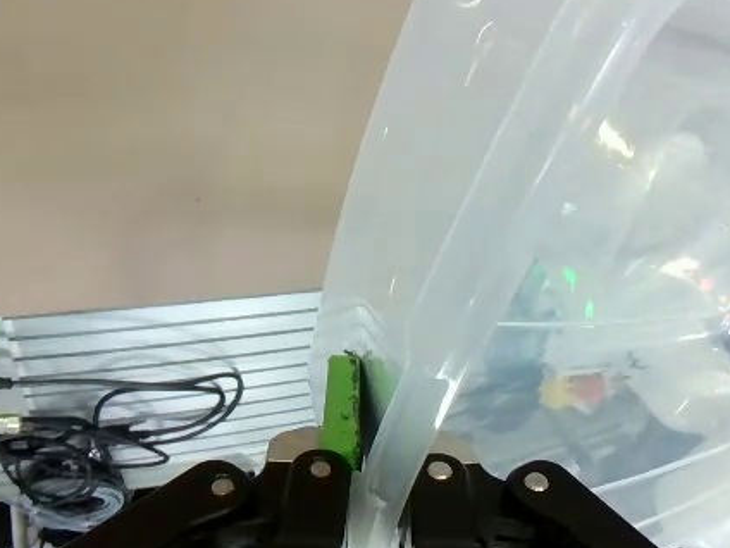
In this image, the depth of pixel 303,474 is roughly 10.5 centimeters.
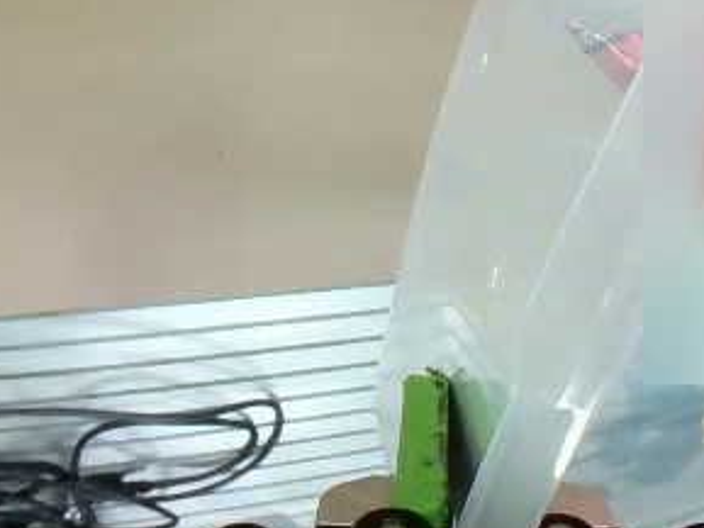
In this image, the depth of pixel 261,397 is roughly 69.6 centimeters.
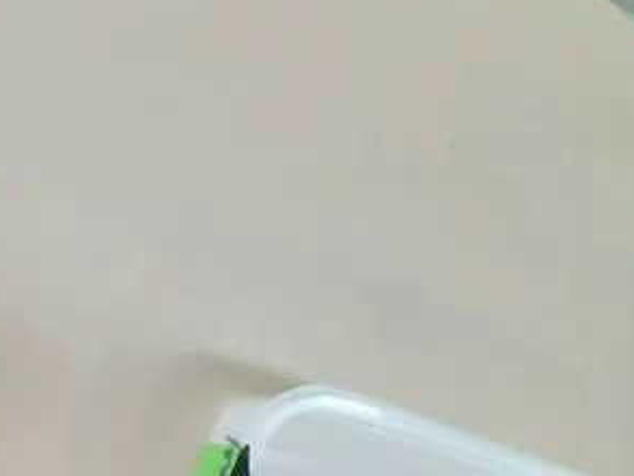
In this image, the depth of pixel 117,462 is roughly 40.7 centimeters.
